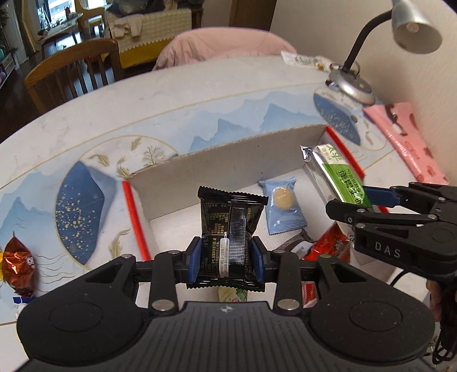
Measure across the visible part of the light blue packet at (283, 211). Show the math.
Physical span: about 8.1 cm
Opposite edges: (277, 180), (288, 231)
Span in the image = sqrt((288 - 277)^2 + (231 - 180)^2) = 52 px
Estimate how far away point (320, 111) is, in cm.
46.4
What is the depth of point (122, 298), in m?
0.059
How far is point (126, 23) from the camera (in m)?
1.143
